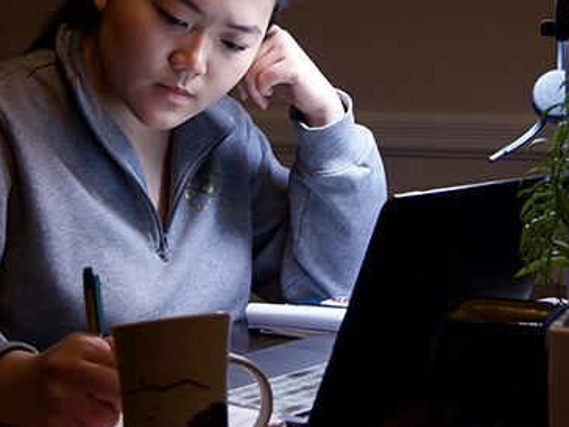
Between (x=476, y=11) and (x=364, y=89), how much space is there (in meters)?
0.32

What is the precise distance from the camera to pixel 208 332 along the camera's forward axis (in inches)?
24.5

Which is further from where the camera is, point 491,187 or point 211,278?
point 211,278

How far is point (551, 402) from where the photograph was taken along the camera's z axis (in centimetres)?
75

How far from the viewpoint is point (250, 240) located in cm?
143

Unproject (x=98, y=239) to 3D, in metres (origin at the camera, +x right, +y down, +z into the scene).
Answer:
(-0.20, 0.03, 1.21)

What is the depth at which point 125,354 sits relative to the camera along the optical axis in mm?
626

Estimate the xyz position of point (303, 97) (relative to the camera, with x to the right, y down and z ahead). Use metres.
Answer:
(0.02, -0.15, 1.44)

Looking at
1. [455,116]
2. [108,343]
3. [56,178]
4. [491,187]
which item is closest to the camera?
[108,343]

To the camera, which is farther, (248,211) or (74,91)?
(248,211)

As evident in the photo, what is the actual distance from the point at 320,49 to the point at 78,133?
4.66ft

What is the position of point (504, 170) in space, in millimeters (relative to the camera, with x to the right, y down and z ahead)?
(474, -93, 2369)

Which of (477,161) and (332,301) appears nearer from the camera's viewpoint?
(332,301)

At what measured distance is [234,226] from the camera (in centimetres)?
141

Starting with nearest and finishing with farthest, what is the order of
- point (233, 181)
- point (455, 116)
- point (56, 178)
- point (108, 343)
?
point (108, 343)
point (56, 178)
point (233, 181)
point (455, 116)

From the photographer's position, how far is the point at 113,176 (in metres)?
1.24

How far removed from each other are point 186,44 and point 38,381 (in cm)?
52

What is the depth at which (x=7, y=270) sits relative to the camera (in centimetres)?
118

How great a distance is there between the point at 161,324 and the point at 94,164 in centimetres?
65

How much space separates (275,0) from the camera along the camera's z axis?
51.8 inches

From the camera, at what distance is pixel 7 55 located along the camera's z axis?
297 cm

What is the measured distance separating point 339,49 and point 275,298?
3.74 ft

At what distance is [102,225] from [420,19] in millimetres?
1411
